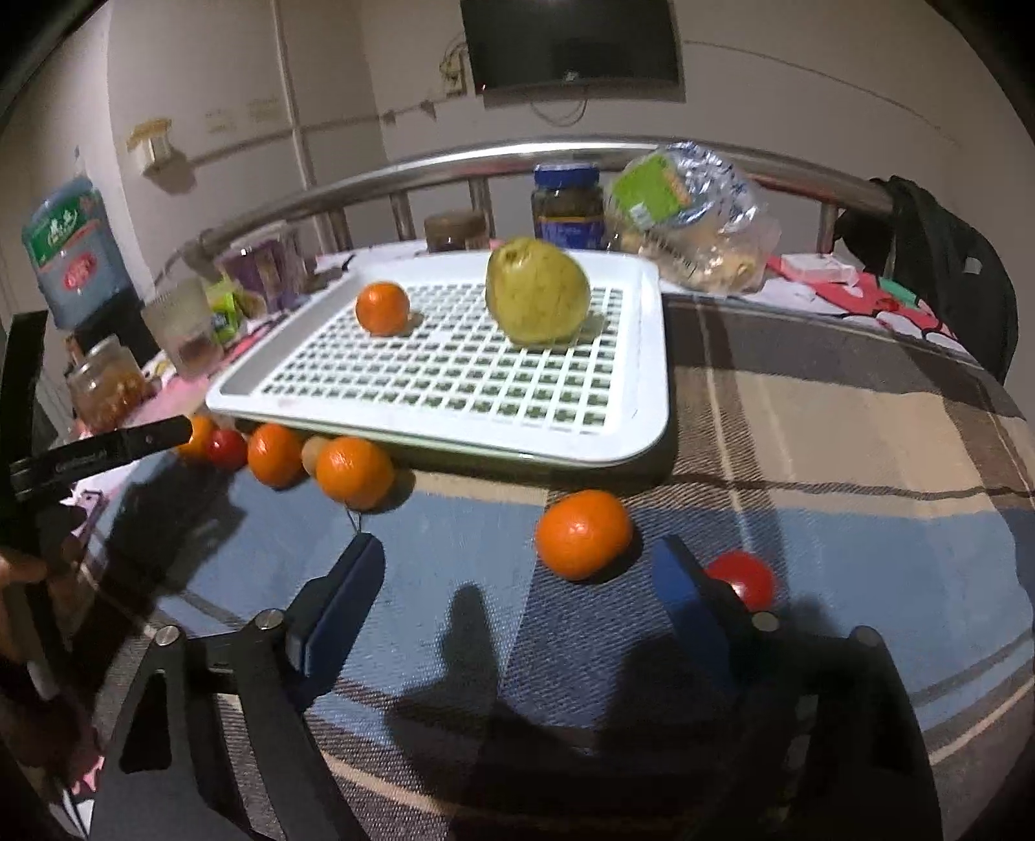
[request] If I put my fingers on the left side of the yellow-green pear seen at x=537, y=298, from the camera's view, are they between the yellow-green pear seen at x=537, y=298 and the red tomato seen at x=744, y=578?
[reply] no
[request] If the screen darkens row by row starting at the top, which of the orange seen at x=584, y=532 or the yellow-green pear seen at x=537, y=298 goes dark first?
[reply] the yellow-green pear
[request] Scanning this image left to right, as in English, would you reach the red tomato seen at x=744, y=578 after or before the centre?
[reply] after
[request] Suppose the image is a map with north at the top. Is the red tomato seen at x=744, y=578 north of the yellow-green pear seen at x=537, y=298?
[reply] no
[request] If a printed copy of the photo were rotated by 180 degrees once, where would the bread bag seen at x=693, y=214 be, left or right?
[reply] left
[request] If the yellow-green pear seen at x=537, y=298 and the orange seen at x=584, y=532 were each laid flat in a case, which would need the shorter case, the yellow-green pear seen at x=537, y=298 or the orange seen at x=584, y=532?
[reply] the orange
